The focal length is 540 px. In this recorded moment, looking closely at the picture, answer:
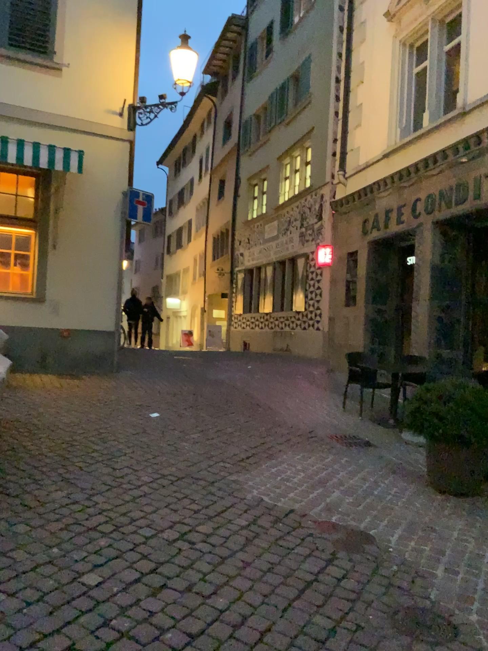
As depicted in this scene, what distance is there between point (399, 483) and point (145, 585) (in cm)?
256

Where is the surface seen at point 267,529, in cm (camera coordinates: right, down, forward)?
(15, 129, 330)

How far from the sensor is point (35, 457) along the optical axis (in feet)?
13.5

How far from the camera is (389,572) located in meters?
2.92

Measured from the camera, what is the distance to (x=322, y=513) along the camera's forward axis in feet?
11.9

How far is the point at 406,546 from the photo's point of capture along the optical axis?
324 centimetres

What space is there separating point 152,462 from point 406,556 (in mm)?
2055

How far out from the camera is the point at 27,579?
2.45 meters

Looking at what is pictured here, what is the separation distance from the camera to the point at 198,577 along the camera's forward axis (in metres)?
2.66

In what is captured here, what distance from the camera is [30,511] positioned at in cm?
316

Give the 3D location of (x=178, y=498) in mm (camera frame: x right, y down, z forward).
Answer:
(-437, 1207, 3619)

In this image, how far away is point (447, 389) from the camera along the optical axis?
440cm

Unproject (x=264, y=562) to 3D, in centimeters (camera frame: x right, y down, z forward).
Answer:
(11, 130, 288)

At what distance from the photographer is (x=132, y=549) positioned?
2.85 m
